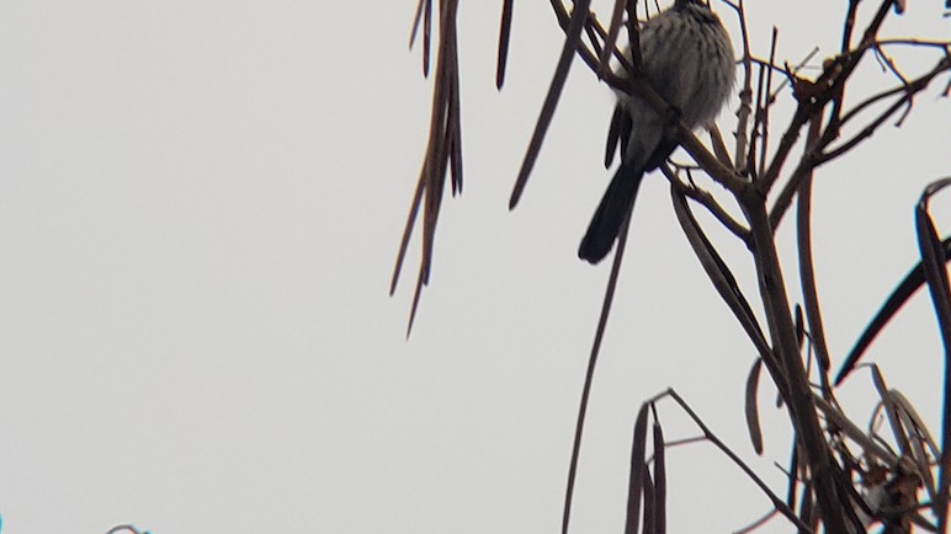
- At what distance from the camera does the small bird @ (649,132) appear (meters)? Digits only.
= 1.148
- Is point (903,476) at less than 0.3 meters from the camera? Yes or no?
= No
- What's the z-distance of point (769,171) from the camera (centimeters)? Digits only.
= 67.1
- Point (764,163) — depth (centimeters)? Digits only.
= 68.5
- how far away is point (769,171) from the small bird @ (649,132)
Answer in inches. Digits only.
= 18.8
